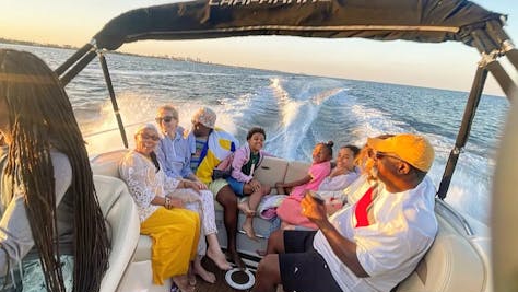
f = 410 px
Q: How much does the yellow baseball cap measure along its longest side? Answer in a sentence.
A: The longest visible dimension of the yellow baseball cap is 0.25 meters.
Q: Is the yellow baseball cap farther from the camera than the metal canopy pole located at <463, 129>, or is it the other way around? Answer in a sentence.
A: Out of the yellow baseball cap and the metal canopy pole located at <463, 129>, the one further from the camera is the metal canopy pole.
